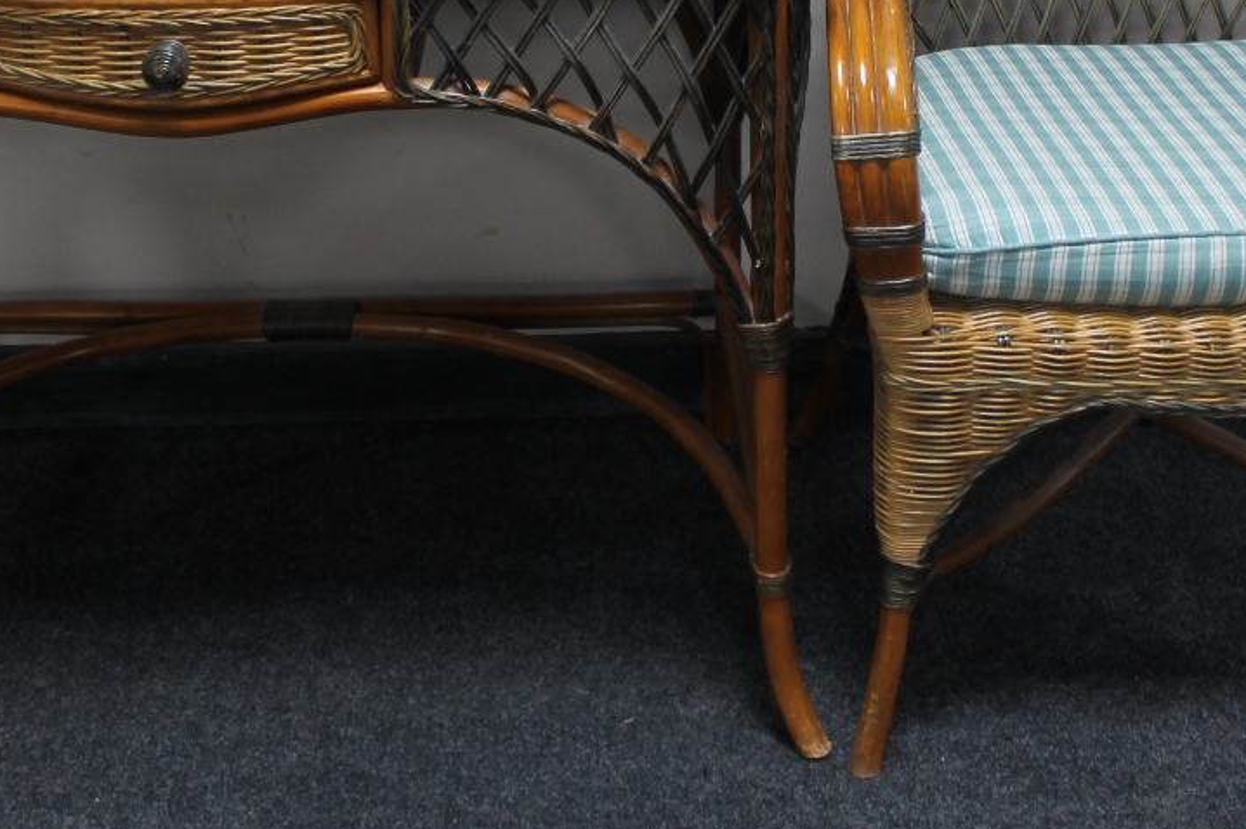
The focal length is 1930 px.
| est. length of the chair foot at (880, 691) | 0.4 ft |
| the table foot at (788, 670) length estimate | 0.5 ft |
